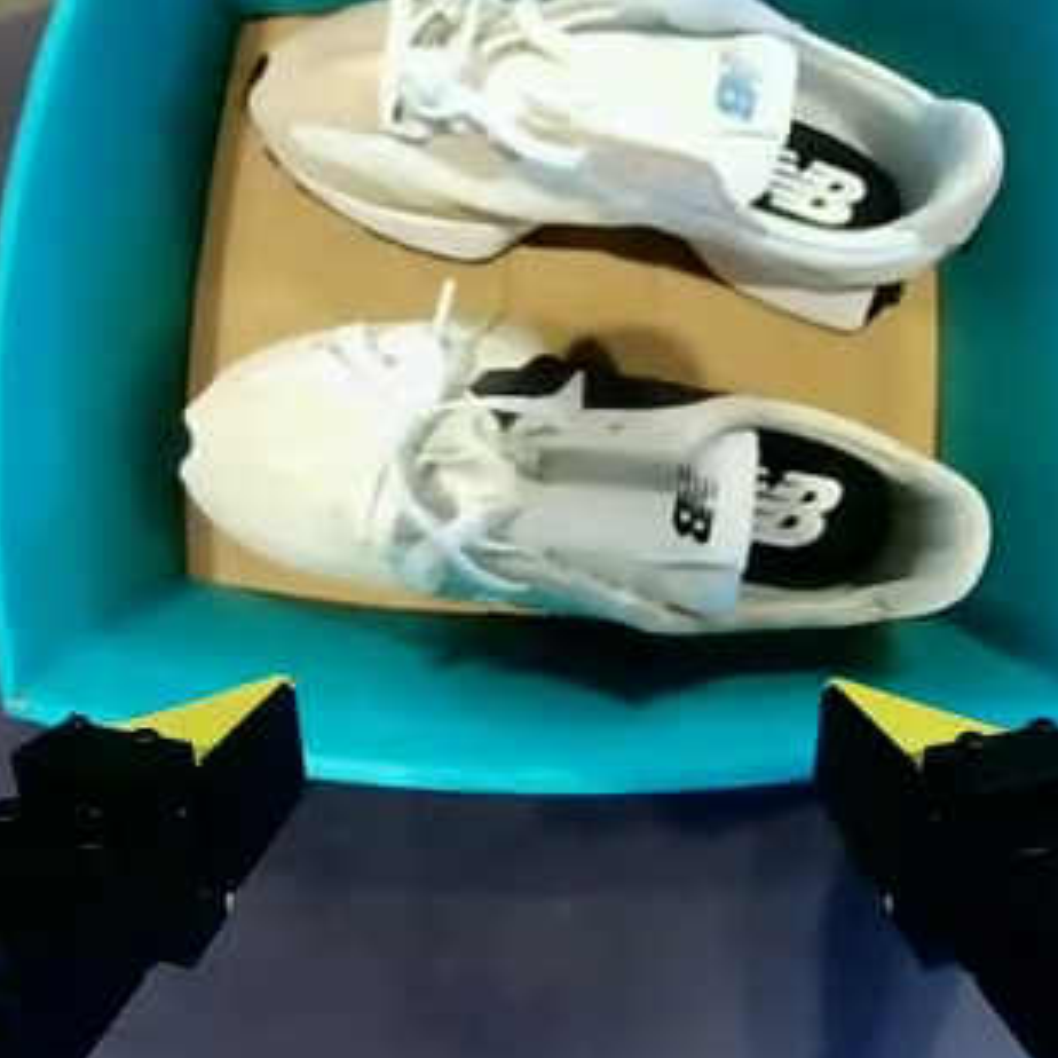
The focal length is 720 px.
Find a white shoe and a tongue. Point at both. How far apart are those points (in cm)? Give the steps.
White shoe: at (503, 108), depth ≈ 21.2 cm
Tongue: at (664, 530), depth ≈ 19.7 cm
Difference in the image plane ≈ 13.7 cm
Depth difference = 21.2 - 19.7 = 1.5 cm
Straight-line distance = √(difference in the image plane² + depth difference²) = √(13.7² + 1.5²) = 13.8 cm
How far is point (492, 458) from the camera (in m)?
0.220
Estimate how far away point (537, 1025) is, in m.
0.312
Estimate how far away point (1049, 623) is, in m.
0.223
